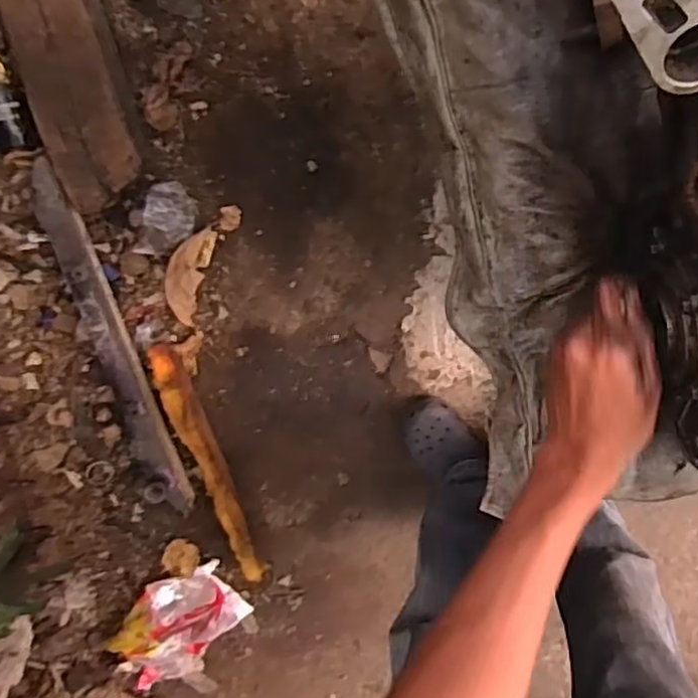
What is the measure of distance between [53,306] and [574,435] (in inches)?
33.83

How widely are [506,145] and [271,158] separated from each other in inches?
24.11

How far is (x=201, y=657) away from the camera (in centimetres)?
123.6

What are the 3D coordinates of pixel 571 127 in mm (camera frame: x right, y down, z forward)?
(168, -167, 457)

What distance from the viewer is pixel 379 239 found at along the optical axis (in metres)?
1.041

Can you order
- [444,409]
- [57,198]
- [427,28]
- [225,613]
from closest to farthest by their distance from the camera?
[427,28], [57,198], [444,409], [225,613]

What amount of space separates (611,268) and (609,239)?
0.023 meters

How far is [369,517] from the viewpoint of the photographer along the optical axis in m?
1.192

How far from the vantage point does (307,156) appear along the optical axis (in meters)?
1.009

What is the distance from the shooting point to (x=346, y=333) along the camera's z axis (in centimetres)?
108.9

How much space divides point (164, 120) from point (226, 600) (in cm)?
78.5

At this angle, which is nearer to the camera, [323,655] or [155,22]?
[155,22]

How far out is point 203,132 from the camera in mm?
1012

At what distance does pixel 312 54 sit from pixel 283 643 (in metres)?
1.010

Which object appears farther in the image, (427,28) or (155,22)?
(155,22)

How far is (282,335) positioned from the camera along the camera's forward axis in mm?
1088

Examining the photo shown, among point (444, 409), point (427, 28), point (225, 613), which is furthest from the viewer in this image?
point (225, 613)

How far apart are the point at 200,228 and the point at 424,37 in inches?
24.85

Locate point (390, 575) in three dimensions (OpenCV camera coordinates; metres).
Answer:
(0.086, 0.401, 1.215)

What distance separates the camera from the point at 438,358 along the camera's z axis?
109.2cm

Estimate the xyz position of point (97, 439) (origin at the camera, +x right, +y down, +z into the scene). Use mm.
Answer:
(-373, 130, 1089)

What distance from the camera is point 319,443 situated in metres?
1.144

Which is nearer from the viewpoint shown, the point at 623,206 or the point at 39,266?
the point at 623,206
